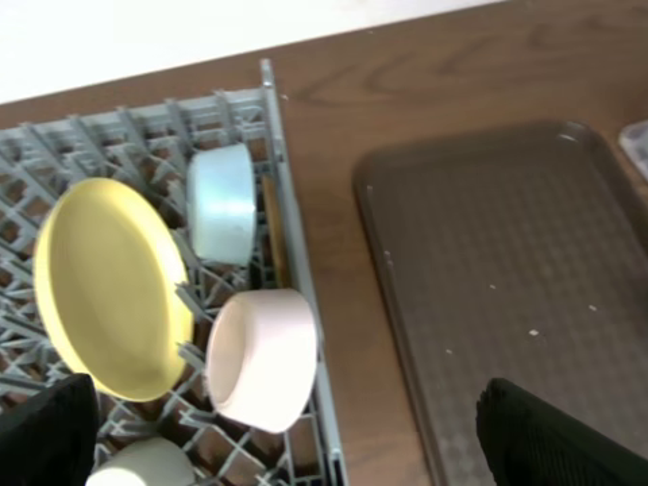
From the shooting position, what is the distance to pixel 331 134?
55.3 centimetres

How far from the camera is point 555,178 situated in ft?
1.73

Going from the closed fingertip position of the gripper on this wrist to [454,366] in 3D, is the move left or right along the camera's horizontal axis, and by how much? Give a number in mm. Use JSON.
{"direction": "right", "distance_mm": 134}

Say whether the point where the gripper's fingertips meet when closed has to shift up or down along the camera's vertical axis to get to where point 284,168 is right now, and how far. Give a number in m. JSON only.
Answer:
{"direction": "up", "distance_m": 0.105}

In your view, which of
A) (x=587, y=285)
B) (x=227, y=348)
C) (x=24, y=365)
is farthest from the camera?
(x=587, y=285)

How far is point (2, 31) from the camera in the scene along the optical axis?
0.49 m

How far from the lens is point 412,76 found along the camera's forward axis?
1.950 feet

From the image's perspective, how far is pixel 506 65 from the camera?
1.974 feet

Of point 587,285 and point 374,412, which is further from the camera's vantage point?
point 587,285

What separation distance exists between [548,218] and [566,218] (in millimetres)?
19

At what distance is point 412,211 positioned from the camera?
507 mm

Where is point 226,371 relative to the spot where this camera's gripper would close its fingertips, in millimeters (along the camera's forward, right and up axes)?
(245, -69, -68)

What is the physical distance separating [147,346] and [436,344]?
0.28 m

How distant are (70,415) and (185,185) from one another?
451 millimetres

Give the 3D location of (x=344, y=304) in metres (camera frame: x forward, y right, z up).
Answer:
(0.462, 0.021, -0.064)

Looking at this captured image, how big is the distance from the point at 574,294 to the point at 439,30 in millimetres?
400

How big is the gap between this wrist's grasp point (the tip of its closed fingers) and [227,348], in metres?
0.27

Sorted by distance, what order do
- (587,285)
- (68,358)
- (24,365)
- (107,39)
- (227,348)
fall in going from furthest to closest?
1. (107,39)
2. (587,285)
3. (24,365)
4. (227,348)
5. (68,358)

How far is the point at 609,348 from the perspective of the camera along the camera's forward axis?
0.45m

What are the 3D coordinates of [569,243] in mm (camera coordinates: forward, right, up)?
(493, 263, -1)

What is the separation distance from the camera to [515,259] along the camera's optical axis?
48.4 centimetres

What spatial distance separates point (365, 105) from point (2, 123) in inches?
19.23

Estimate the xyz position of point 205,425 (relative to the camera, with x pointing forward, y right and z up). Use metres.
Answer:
(0.396, -0.110, -0.169)

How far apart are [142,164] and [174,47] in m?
0.18

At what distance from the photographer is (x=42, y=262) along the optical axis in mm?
273

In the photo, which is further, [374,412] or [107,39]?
[107,39]
